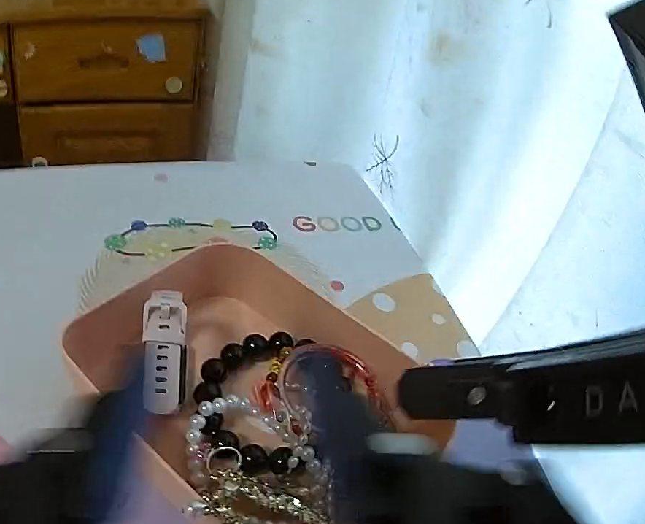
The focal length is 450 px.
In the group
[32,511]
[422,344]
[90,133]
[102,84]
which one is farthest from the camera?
[90,133]

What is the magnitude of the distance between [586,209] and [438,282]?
0.547 ft

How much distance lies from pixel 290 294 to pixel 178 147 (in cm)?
65.7

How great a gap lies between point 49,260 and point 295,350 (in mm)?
183

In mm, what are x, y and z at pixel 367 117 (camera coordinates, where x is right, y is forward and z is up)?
(50, 443, 145)

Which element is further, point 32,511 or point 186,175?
point 186,175

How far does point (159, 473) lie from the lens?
0.548 feet

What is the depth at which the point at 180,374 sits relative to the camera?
19.0 centimetres

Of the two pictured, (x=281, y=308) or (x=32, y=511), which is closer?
(x=32, y=511)

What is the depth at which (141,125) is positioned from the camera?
759 mm

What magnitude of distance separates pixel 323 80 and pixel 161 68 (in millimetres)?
397

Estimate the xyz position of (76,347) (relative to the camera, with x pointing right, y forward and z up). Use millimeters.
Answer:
(-119, 194, -44)

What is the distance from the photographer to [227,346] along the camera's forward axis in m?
0.25

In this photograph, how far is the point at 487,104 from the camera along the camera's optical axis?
0.30 m

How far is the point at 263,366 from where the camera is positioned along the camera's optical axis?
0.845ft

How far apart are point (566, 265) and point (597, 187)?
50 millimetres

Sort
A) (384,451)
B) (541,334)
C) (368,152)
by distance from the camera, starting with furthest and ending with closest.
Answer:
(368,152), (541,334), (384,451)

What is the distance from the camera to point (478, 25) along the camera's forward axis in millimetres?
263

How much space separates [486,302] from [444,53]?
178mm

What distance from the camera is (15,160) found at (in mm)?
728

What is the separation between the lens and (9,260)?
26.1 centimetres

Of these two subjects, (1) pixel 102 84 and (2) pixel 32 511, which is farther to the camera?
(1) pixel 102 84

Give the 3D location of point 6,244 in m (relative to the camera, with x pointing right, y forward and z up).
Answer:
(-0.229, 0.270, 0.012)
